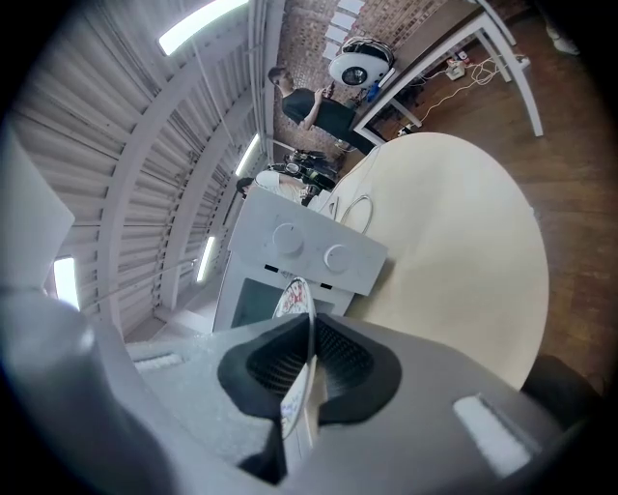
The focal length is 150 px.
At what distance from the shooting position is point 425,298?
0.159 m

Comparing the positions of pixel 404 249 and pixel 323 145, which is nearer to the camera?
pixel 404 249

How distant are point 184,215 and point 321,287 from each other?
3119 millimetres

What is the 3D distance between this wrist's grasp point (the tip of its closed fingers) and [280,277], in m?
0.124

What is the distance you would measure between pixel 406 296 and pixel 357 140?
1.450m

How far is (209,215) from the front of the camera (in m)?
3.476

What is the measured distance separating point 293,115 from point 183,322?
3.827m

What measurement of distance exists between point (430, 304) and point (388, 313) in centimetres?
7.1

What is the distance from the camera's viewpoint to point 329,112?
1.003 m

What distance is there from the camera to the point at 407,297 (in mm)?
185

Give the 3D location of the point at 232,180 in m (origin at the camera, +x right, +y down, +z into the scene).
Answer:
(-2.403, -1.931, 3.857)

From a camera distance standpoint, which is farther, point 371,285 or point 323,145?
point 323,145

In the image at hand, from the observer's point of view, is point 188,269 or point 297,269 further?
point 188,269

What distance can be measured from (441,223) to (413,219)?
0.186 feet

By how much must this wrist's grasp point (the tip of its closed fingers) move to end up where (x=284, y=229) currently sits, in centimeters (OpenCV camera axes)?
(-2.7, -7.1, 6.5)

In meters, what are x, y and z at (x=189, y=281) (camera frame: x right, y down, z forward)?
(-3.480, 1.047, 3.372)

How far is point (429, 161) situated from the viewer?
215mm

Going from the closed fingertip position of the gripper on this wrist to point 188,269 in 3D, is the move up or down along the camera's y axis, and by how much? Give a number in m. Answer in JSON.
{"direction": "down", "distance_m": 0.591}

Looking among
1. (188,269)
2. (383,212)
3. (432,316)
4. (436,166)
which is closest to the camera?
(432,316)

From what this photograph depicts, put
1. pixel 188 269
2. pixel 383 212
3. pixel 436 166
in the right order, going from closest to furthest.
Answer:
pixel 436 166, pixel 383 212, pixel 188 269

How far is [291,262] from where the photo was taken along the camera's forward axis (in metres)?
0.197

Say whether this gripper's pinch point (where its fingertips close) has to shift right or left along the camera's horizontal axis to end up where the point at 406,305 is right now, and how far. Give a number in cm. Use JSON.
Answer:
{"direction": "right", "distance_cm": 14.2}

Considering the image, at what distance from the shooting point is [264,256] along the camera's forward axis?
0.616 feet

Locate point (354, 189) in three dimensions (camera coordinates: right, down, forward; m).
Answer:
(0.157, -0.208, 0.515)

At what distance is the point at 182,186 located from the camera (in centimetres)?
202.1

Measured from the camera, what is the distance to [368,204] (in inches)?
15.14

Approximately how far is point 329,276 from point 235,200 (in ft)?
16.016
